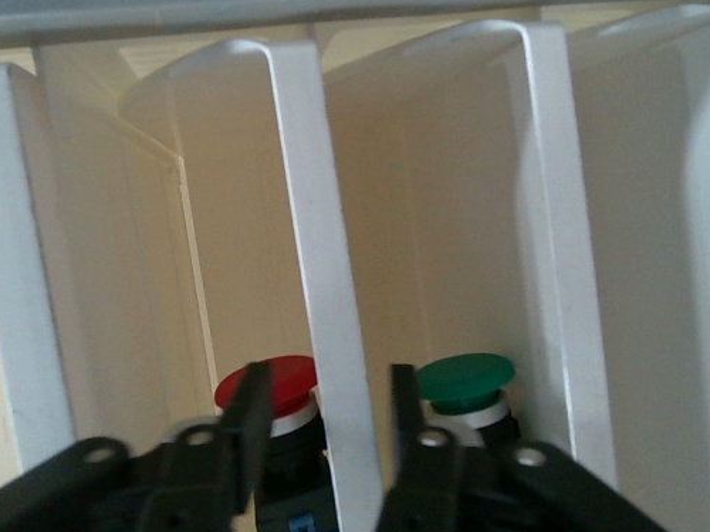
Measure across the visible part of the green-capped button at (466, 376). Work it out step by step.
Real size ~ 2.1 cm
Endpoints: (462, 354), (473, 410)
Size in pixels = sqrt((473 - 462)**2 + (410 - 354)**2) = 57 px
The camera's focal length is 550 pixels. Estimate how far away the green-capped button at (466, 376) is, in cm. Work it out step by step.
Distance from the camera = focal length * real size / size in pixels = 550 * 2.1 / 57 = 20.3 cm
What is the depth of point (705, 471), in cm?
19.4
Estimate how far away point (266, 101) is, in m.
0.19
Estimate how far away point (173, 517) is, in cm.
8.6
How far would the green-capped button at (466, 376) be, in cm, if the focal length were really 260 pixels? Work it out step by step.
Distance from the camera = focal length * real size / size in pixels = 260 * 2.1 / 57 = 9.6 cm
